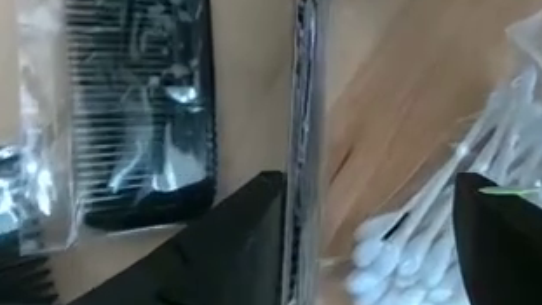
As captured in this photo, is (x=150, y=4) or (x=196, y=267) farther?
(x=150, y=4)

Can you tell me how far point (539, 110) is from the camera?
0.154 m

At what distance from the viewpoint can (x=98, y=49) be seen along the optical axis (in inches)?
4.51

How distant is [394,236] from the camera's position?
13.5cm

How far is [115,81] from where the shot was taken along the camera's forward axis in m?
0.116

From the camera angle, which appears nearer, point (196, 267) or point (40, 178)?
point (196, 267)

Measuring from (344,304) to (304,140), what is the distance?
4.0 centimetres

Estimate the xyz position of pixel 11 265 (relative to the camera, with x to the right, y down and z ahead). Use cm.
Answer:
(-4.5, 2.0, 10.5)

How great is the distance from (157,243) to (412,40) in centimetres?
8.7

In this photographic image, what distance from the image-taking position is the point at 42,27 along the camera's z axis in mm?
110

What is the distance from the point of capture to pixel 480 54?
16.7 cm

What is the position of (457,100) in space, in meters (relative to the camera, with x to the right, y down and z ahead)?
(0.055, -0.015, 0.161)

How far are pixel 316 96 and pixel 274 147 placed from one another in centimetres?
1.7

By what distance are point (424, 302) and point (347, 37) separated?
0.068 metres

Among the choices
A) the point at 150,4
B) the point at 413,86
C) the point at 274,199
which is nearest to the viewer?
the point at 274,199

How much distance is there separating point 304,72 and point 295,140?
17 millimetres

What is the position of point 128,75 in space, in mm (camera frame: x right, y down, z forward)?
(-29, -16, 117)

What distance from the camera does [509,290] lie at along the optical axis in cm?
8.2

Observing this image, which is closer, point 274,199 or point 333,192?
point 274,199

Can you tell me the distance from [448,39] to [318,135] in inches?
2.18

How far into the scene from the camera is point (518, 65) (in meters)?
0.168

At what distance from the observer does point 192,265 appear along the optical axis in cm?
7.0

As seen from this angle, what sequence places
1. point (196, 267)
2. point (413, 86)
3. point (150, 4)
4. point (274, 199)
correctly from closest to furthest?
point (196, 267) → point (274, 199) → point (150, 4) → point (413, 86)
